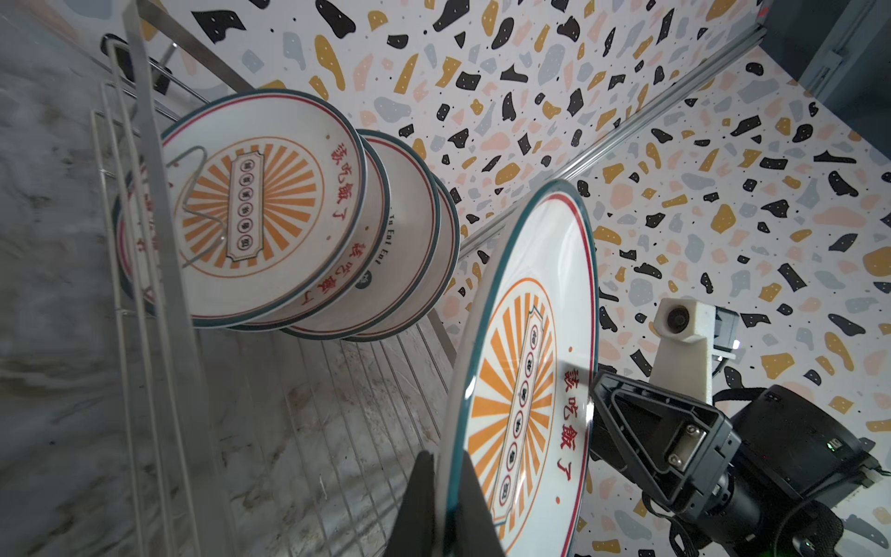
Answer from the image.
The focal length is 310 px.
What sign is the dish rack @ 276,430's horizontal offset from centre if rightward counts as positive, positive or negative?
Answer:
negative
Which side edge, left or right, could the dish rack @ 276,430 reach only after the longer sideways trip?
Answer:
right
